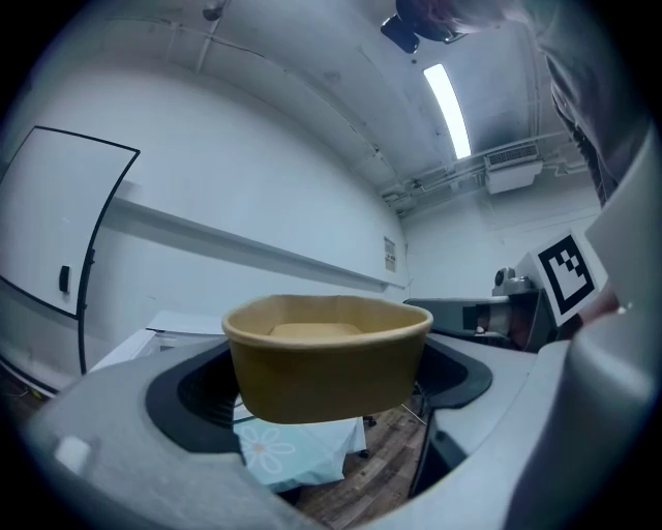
The depth at the spot at (391, 260) is 2.5m.
The estimated depth of the spot at (296, 186) from the camera is 1.4m.
The spot at (190, 291) lies at a distance from the spot at (385, 266) of about 2.3m.
distance from the spot at (296, 186) to the spot at (435, 274) is roughly 2.7m
The front-to-back separation from the spot at (207, 159) back to the spot at (365, 180) is 1.5m.
Comparing the spot at (190, 291) and the spot at (435, 274), the more distant object is the spot at (435, 274).
